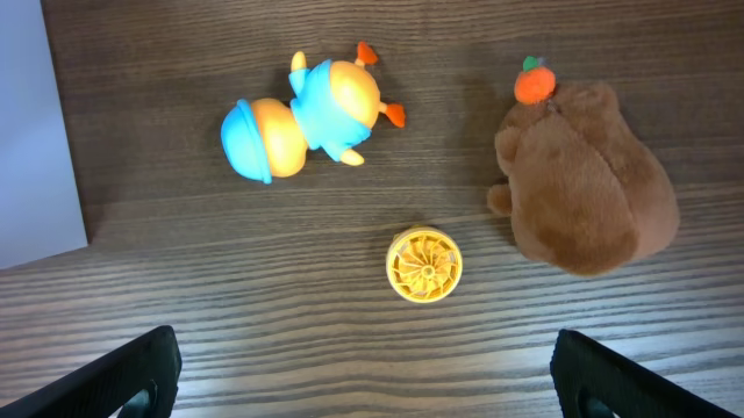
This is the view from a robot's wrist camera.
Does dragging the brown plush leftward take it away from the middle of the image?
no
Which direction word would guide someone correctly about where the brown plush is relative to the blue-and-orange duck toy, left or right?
right
